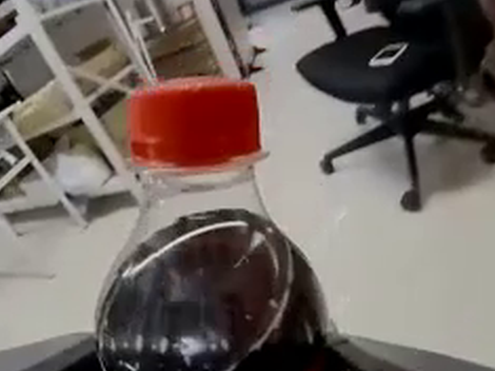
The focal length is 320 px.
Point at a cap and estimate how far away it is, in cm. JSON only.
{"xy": [194, 119], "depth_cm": 7.5}
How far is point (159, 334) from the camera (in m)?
0.076
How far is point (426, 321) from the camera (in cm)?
65.0
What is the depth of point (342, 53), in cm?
102.6
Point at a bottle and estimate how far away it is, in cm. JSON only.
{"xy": [211, 315], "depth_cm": 7.5}
